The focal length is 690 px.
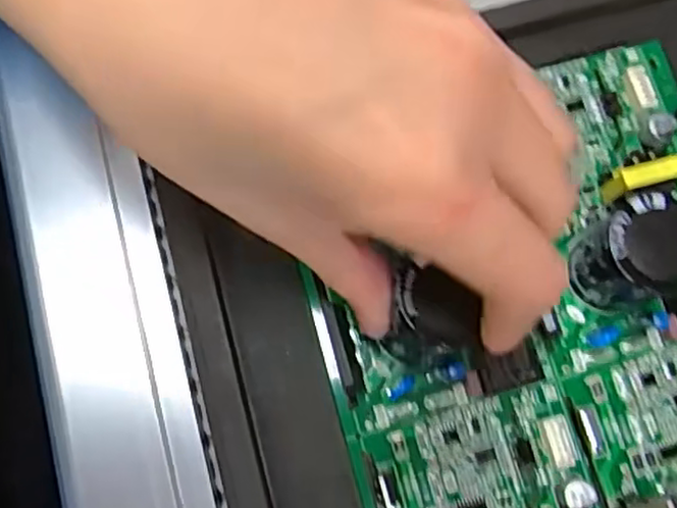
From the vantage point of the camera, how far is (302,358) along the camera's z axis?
0.786 feet

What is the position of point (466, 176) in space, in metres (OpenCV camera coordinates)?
(0.024, -0.015, 0.132)

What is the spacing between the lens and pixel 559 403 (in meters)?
0.234

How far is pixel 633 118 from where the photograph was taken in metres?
0.256

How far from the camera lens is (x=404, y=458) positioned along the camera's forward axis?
0.753 feet

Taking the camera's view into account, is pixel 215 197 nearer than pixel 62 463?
Yes

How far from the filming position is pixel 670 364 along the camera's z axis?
0.236 m

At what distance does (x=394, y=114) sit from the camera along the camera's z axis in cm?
13.2

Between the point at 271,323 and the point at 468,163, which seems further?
the point at 271,323

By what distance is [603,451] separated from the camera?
229mm

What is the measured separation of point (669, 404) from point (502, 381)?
62 millimetres

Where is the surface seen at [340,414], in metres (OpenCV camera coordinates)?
(0.001, 0.054, 0.235)

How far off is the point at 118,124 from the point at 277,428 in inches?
4.68

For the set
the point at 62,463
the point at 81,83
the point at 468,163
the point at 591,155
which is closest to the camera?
the point at 468,163

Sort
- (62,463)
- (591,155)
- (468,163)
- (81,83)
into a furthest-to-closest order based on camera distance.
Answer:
(591,155) > (62,463) > (81,83) > (468,163)

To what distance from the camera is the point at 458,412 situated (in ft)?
0.764

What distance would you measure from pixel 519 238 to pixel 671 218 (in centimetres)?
8.2

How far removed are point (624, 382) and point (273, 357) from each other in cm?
12.0

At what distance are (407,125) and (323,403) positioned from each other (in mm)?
130

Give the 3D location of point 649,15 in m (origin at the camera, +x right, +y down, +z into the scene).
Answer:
(0.120, -0.092, 0.266)

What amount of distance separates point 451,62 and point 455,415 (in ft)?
0.445

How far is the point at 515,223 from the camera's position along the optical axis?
0.148m

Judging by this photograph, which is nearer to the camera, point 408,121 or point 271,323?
point 408,121
